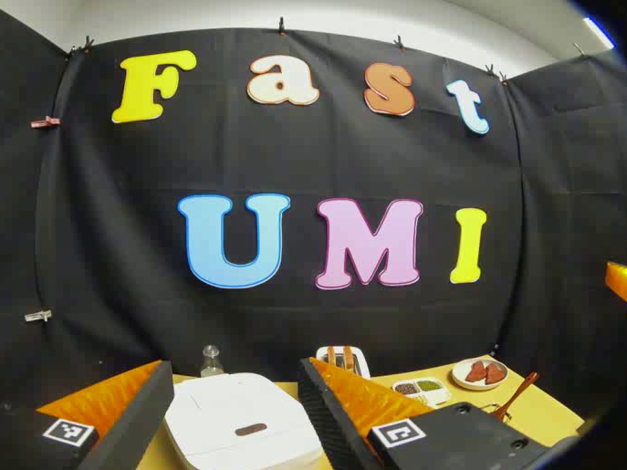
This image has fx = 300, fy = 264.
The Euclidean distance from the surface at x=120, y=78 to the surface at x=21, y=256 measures 0.782 metres.
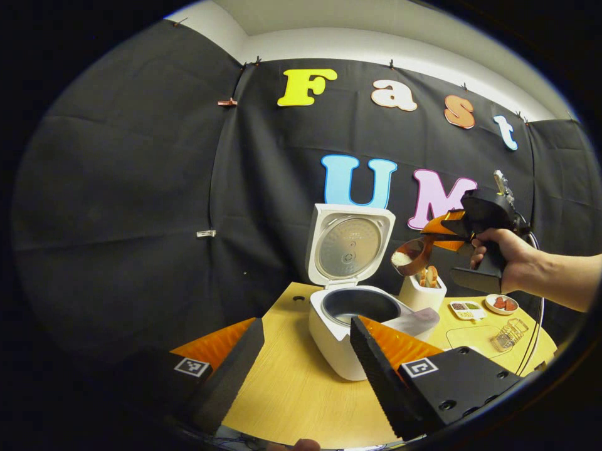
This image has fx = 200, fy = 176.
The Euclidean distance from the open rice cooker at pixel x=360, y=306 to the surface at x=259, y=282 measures 0.574 metres.
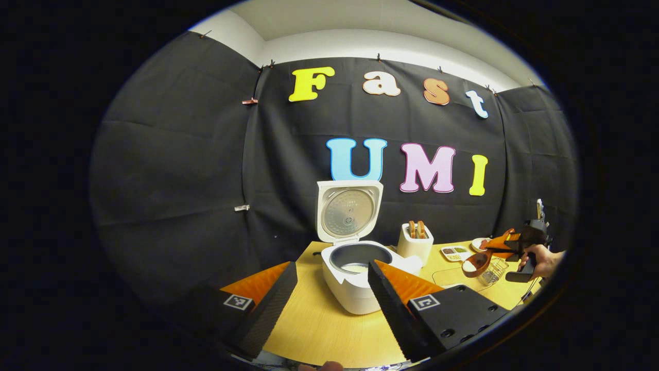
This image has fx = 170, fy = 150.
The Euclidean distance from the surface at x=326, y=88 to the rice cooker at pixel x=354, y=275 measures 1.056 metres.
